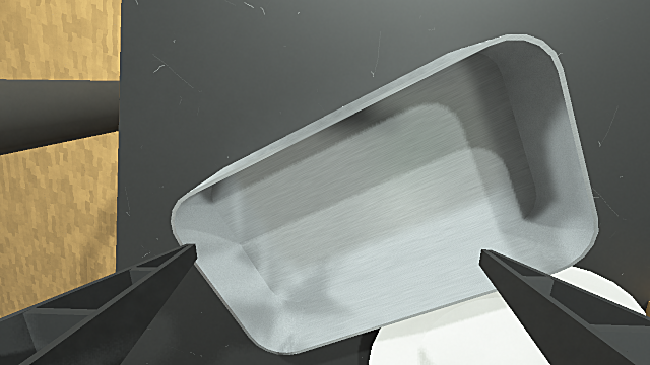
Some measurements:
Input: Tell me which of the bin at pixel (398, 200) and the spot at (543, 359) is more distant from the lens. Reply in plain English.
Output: Between the bin at pixel (398, 200) and the spot at (543, 359), the greater distance from the camera belongs to the spot at (543, 359).
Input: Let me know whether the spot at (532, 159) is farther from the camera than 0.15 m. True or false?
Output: true
